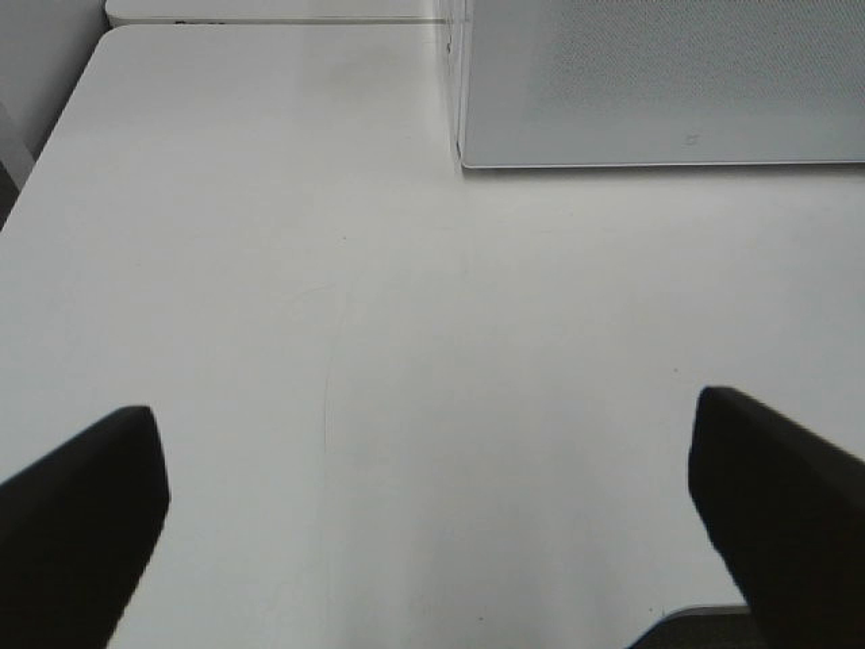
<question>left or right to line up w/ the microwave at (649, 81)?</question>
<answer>Right</answer>
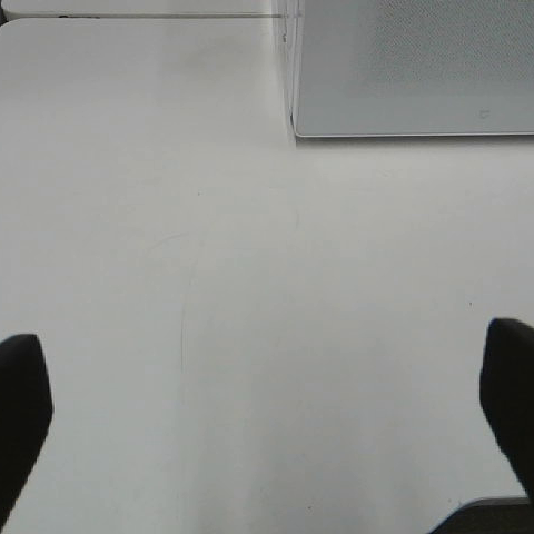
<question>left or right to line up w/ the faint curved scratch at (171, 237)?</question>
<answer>Left</answer>
